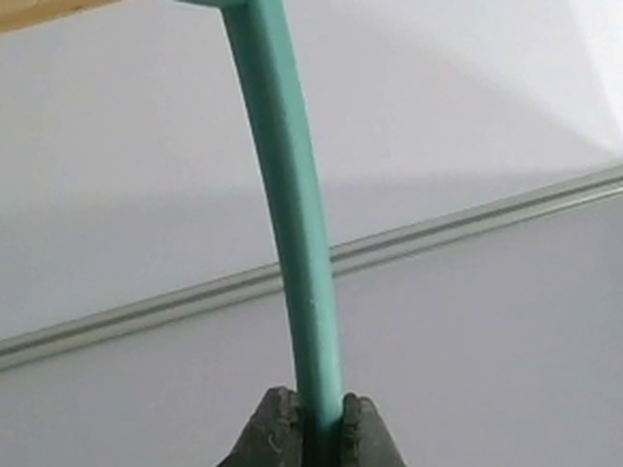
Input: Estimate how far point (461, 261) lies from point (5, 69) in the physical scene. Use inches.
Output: About 24.4 inches
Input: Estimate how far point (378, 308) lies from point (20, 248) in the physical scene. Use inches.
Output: About 16.7 inches
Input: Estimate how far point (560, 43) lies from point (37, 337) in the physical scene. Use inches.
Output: About 26.7 inches
